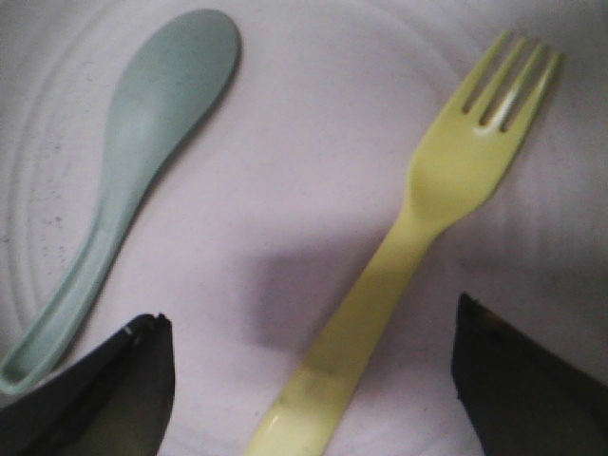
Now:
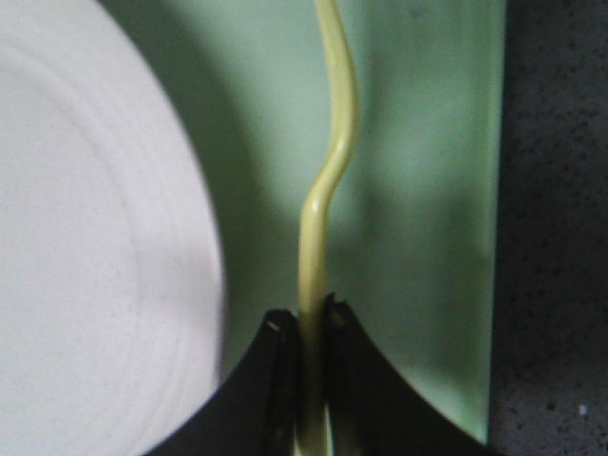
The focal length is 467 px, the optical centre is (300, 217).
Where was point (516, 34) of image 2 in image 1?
out of view
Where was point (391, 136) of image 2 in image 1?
out of view
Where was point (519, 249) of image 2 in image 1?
out of view
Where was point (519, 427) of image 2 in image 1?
out of view
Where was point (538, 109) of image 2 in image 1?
out of view
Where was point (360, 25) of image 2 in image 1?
out of view
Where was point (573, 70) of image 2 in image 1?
out of view
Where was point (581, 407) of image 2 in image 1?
out of view
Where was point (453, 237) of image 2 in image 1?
out of view
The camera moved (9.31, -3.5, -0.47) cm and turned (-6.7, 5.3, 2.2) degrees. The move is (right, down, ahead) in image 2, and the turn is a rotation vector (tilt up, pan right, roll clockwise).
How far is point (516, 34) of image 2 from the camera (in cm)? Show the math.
In image 1: out of view, so can't triangulate
Depth by eye ~ 13.3 cm
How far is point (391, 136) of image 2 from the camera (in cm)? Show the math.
In image 1: out of view, so can't triangulate
Depth by eye ~ 13.8 cm
